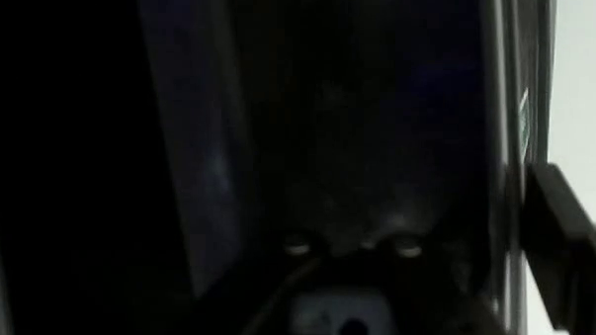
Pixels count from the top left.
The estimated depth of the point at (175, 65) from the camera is 159 mm.
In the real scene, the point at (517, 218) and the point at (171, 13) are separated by 89 mm, point to point.
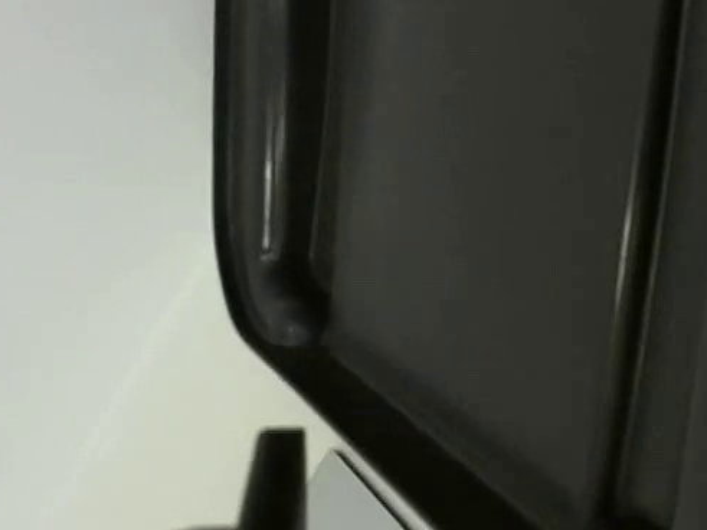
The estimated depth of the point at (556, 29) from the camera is 373 mm.
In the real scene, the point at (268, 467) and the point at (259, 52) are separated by 471 mm, point to point.
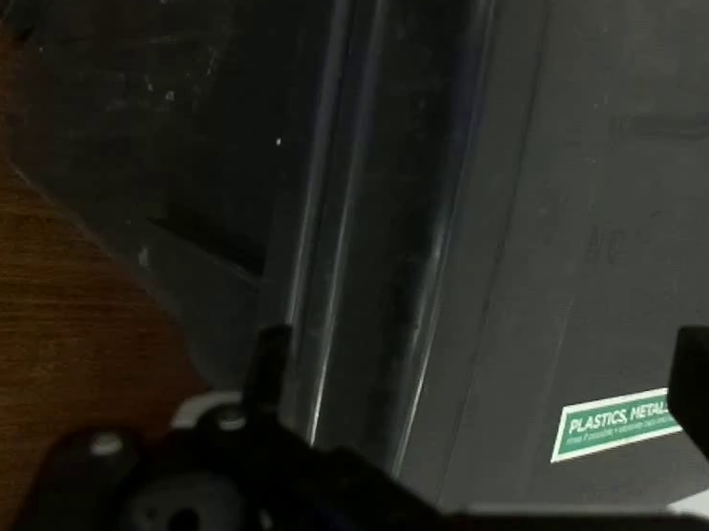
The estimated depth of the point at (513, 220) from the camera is 277 mm.
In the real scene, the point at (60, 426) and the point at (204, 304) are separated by 1115 mm, point to point.
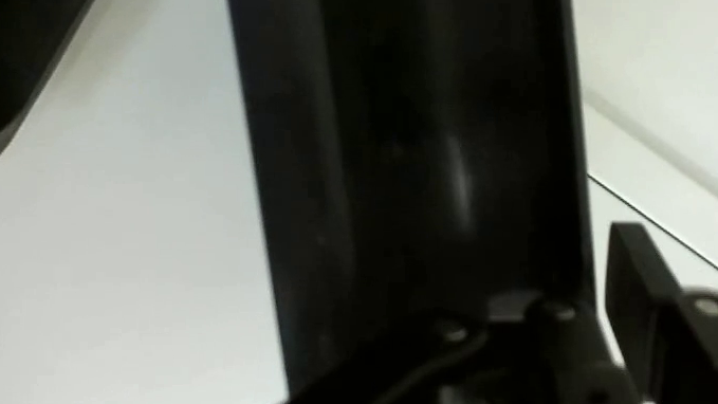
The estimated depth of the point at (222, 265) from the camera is 701 mm.
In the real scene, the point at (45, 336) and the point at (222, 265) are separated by 171 mm, point to point.
